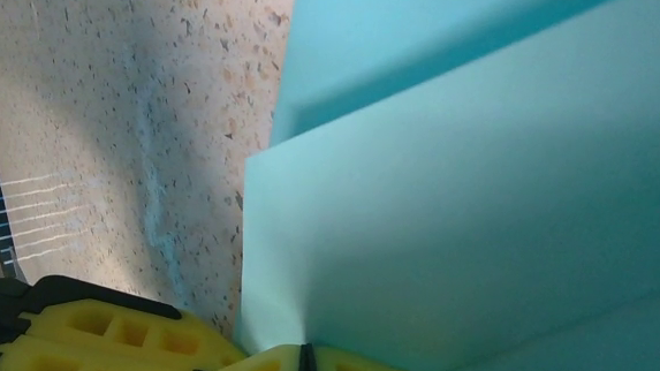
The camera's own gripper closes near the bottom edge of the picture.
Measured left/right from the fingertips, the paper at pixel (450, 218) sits 1.9 cm to the right.
